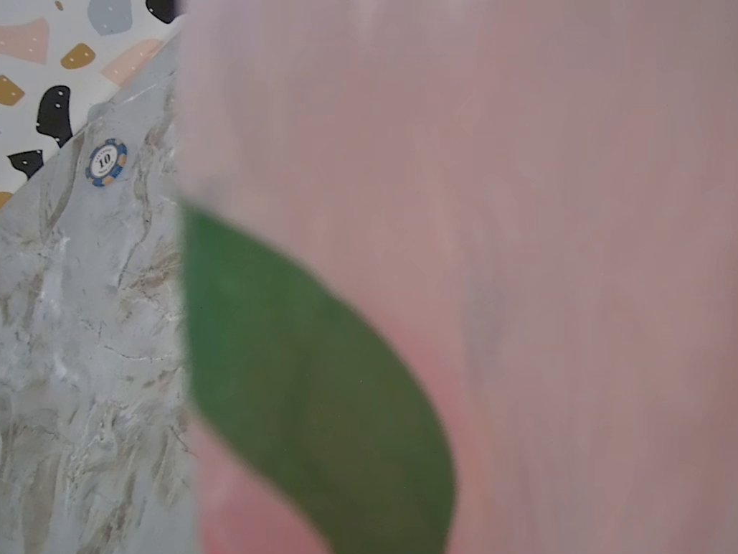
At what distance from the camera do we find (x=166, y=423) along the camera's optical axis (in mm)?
326

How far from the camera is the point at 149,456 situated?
32.3cm

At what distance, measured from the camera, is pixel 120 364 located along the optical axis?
0.363m

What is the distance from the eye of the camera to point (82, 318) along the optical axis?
39.9 cm

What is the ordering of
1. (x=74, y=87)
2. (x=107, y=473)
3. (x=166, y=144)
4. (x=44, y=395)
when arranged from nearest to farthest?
(x=107, y=473) < (x=44, y=395) < (x=166, y=144) < (x=74, y=87)

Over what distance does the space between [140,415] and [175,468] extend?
48 millimetres

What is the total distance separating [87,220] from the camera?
43.8cm

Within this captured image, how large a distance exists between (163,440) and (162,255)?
125 millimetres

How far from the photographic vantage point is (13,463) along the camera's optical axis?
379 millimetres

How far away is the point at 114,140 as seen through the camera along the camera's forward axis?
1.490 feet

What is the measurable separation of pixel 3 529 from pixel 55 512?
4.8cm

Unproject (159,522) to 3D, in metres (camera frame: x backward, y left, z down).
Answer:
(-0.302, 0.121, 0.138)

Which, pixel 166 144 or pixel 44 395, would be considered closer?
pixel 44 395

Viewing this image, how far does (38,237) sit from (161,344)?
0.593 feet

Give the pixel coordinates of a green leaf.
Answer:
(320, 408)

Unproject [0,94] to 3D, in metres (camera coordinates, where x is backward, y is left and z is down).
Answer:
(-0.484, 0.292, -0.135)

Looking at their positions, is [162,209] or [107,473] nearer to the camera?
[107,473]

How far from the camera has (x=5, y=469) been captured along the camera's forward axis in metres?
0.381
